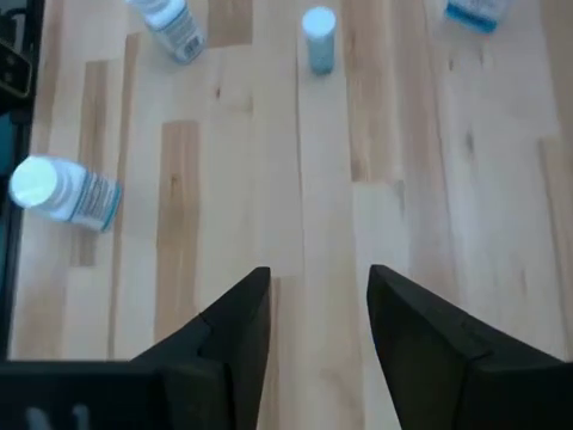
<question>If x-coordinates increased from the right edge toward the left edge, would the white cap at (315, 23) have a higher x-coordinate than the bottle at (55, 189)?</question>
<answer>No</answer>
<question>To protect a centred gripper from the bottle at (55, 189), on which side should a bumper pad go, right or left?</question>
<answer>Left</answer>
